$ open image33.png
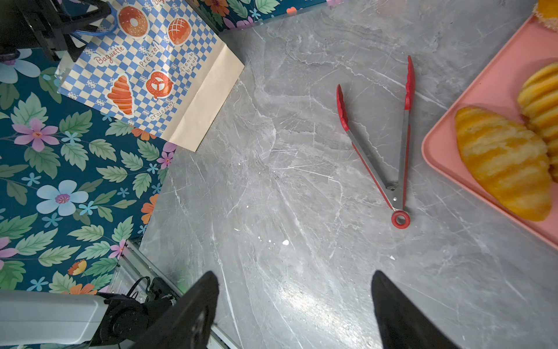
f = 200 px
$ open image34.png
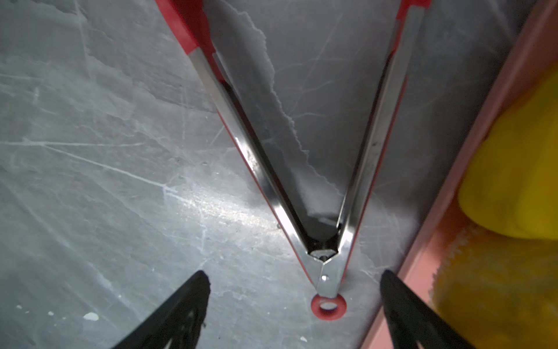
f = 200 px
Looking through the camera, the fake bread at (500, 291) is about 8.3 centimeters away.
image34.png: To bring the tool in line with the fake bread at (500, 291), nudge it right.
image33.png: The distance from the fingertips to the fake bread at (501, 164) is 26.7 centimeters.
